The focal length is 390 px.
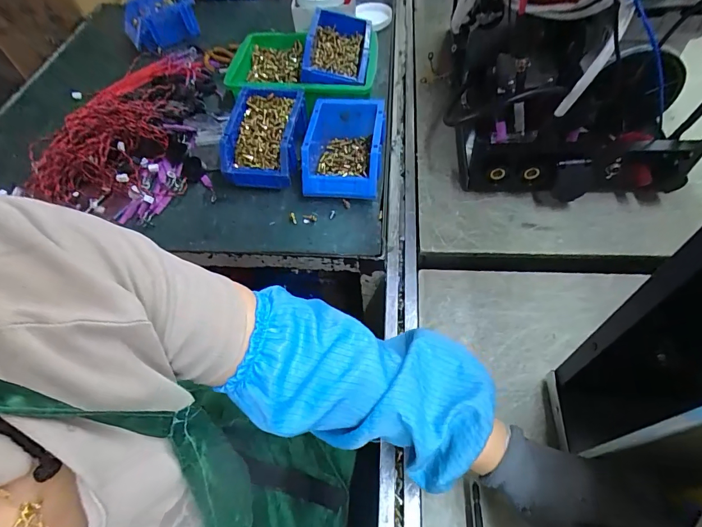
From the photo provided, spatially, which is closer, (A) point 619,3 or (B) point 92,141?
(A) point 619,3

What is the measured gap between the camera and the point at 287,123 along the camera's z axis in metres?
0.579

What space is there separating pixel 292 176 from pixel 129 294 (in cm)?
40.2

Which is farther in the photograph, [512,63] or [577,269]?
[512,63]

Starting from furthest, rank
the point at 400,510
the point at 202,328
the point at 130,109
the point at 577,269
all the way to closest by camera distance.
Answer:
the point at 130,109 → the point at 577,269 → the point at 400,510 → the point at 202,328

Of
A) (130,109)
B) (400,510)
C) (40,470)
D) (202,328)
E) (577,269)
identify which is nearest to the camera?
(40,470)

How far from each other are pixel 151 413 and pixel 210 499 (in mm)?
71

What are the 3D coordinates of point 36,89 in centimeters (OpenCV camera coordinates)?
(-71.9, -39.9, 89.2)

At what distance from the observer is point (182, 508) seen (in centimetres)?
23.0

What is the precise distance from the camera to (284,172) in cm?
56.1

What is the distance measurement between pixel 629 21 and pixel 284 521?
68.3 centimetres

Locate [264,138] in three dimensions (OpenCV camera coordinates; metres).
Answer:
(-0.129, -0.187, 0.580)

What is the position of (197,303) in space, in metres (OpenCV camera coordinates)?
(-0.100, 0.026, 0.252)

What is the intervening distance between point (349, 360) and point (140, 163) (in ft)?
1.622

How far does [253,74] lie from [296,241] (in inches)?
13.57

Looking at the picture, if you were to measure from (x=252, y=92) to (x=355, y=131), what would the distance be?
0.571 ft

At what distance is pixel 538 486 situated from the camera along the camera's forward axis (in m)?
0.303

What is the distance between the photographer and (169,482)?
224 mm

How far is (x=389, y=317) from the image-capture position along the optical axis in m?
0.489

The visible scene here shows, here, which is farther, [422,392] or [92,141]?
[92,141]

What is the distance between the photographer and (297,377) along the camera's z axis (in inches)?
11.78

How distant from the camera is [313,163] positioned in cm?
60.0

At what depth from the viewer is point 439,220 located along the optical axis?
56.5 cm
